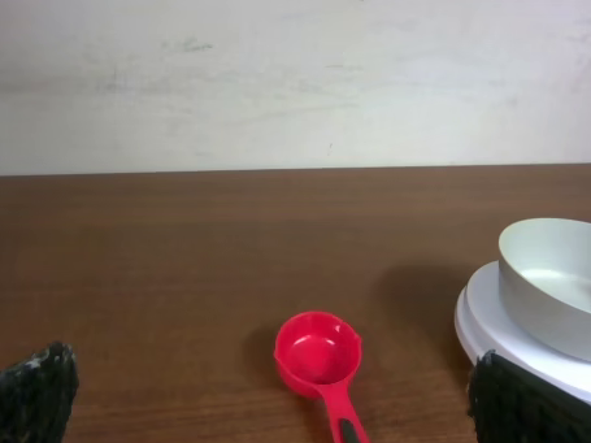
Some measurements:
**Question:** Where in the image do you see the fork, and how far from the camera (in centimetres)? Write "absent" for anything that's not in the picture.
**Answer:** absent

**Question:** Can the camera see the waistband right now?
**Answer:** No.

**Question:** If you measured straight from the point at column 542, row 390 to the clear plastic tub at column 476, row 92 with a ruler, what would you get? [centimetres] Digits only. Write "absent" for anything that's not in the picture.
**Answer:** absent

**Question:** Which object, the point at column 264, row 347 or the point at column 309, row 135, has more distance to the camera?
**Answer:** point at column 309, row 135

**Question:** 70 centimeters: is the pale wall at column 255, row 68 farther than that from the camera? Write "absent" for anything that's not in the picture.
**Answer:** No.

